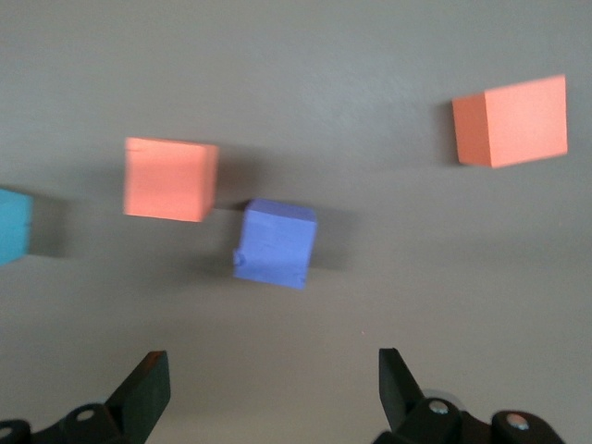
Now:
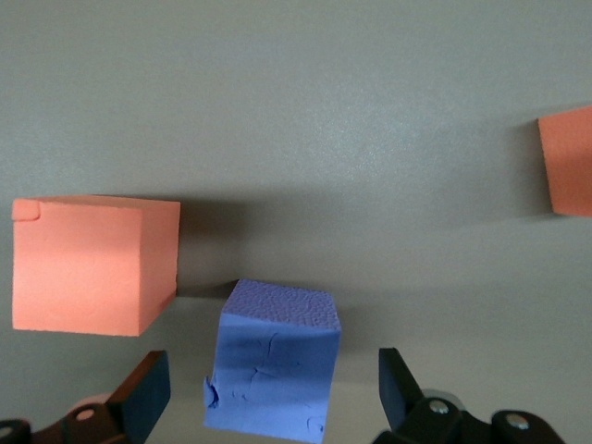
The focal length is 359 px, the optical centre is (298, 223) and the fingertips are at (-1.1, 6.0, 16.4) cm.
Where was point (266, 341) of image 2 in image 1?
[274, 227]
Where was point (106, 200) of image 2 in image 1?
[180, 141]
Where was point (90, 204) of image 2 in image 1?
[173, 143]
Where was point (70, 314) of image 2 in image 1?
[159, 207]
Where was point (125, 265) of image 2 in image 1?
[192, 179]
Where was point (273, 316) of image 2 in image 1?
[278, 214]
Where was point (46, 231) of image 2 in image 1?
[146, 157]
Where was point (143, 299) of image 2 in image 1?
[200, 200]
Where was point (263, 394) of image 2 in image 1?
[270, 259]
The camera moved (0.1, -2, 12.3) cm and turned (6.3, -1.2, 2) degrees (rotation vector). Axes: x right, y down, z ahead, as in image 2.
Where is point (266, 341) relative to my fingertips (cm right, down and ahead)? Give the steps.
Same point in image 1: (274, 227)
Lens distortion: small
With the camera's turn undone = (274, 227) rotated by (-6.3, 1.2, -2) degrees = (282, 267)
Shift in y = 267 - 341 = -74 px
Pixels from centre = 267 - 223 = 44 px
Depth = (focal length * move down - pixels from centre * move ahead) / shift = (359 * (-2) - 44 * 12.3) / (-74) = (-718 - 541.2) / (-74) = -1259.2 / (-74) = 17.0 cm
Right of the camera = (x - centre x) * depth / focal length = (266 - 298) * 17.0 / 359 = -1.5 cm
Down from the camera = (y - centre y) * depth / focal length = (341 - 223) * 17.0 / 359 = 5.6 cm
Offset = (right, down, depth) - fingertips = (-1.5, 5.6, 17.0) - (-1.1, 6.0, 16.4) = (-0.4, -0.4, 0.6) cm
Would closing now pinch that exact spot? maybe
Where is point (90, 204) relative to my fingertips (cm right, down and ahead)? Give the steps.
Same point in image 1: (173, 143)
Lens distortion: small
With the camera's turn undone = (173, 143) rotated by (-6.3, 1.2, -2) degrees = (181, 188)
Shift in x = 181 - 90 = 91 px
Pixels from centre = 181 - 298 = -117 px
Depth = (focal length * move right - pixels from centre * move ahead) / shift = (359 * 0.1 - (-117) * 12.3) / 91 = (35.9 - (-1439.1)) / 91 = 1475 / 91 = 16.2 cm
Right of the camera = (x - centre x) * depth / focal length = (90 - 298) * 16.2 / 359 = -9.4 cm
Down from the camera = (y - centre y) * depth / focal length = (204 - 223) * 16.2 / 359 = -0.9 cm
Offset = (right, down, depth) - fingertips = (-9.4, -0.9, 16.2) - (-1.1, 6.0, 16.4) = (-8.3, -6.9, -0.2) cm
Would closing now pinch that exact spot? no
